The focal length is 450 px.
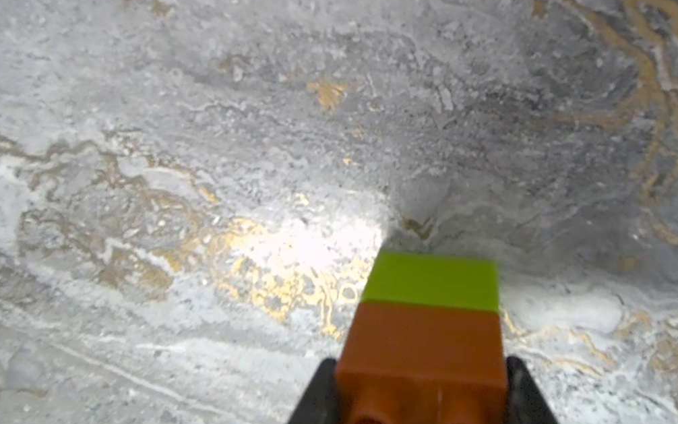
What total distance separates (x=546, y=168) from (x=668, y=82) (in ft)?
0.10

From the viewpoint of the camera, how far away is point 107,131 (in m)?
0.14

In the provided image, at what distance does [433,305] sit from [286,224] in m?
0.05

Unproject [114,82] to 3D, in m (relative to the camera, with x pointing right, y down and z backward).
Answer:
(-0.057, -0.033, -0.128)

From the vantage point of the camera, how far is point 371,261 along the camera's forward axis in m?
0.13

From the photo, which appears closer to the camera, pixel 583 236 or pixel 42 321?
pixel 583 236

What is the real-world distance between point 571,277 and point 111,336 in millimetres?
140

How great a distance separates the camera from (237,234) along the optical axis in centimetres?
13.6

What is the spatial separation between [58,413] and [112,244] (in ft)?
0.23

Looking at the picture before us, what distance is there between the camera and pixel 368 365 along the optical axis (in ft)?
0.29

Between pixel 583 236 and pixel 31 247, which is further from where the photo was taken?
pixel 31 247

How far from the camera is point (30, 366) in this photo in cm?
18.2

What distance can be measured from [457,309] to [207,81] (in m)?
0.08

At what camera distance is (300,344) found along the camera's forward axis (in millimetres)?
145

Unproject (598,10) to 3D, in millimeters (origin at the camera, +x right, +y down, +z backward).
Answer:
(55, -40, -84)

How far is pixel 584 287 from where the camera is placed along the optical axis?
4.34 inches

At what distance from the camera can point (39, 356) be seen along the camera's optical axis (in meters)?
0.18

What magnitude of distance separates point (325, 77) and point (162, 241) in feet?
0.22

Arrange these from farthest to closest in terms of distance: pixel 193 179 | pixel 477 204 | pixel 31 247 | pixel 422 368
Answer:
1. pixel 31 247
2. pixel 193 179
3. pixel 477 204
4. pixel 422 368

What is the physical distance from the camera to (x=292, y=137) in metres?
0.12

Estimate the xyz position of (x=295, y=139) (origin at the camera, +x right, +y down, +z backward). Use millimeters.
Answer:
(-10, -18, -118)

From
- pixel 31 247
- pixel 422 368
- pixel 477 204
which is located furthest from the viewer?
pixel 31 247

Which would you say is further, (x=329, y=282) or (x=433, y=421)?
(x=329, y=282)
